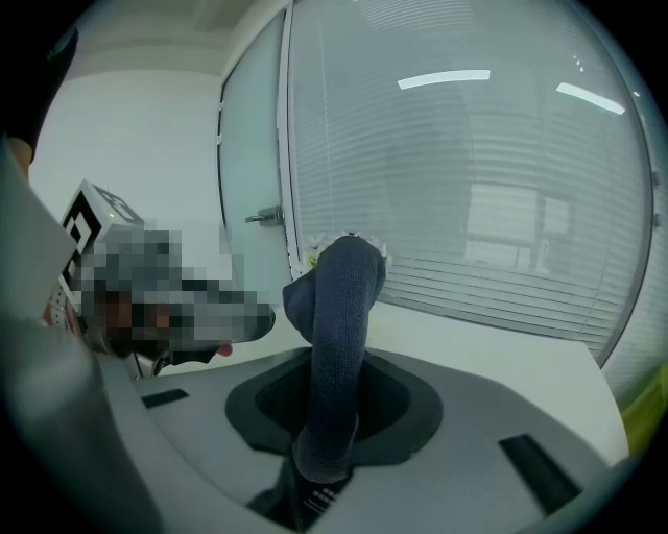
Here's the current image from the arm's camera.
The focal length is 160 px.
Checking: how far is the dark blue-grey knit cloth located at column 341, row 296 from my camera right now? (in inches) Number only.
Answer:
3.3
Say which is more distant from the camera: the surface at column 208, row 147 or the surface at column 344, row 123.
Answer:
surface at column 208, row 147
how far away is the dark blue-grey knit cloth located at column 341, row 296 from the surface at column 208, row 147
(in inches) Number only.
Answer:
65.2
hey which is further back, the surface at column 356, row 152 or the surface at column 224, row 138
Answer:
surface at column 224, row 138
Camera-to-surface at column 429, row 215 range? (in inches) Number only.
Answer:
12.5
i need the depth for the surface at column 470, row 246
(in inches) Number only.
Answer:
11.0
